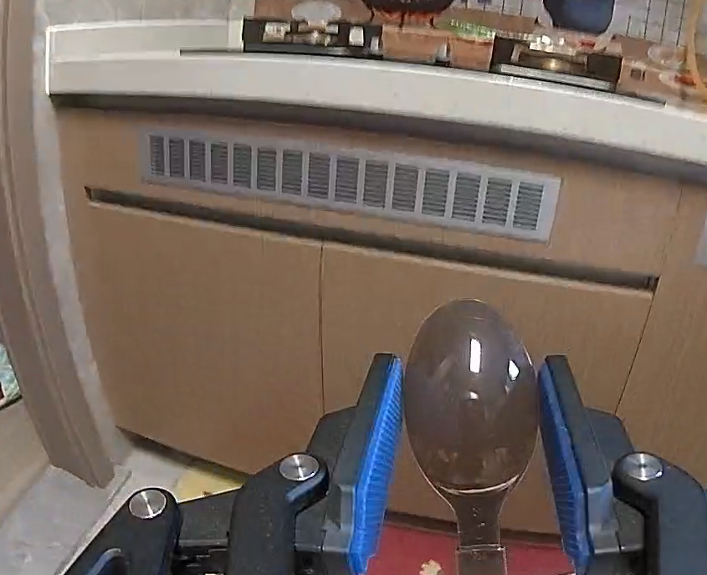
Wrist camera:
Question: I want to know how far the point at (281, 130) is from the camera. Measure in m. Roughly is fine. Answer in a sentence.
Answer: Its depth is about 0.64 m.

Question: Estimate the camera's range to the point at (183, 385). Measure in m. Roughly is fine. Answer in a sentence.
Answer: I'd estimate 0.92 m.

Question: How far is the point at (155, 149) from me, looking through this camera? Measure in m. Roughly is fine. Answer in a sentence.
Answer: The camera is 0.72 m from the point at (155, 149).

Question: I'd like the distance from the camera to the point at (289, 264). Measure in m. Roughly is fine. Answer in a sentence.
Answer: It's 0.72 m away.

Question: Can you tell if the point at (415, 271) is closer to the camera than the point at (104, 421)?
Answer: Yes.

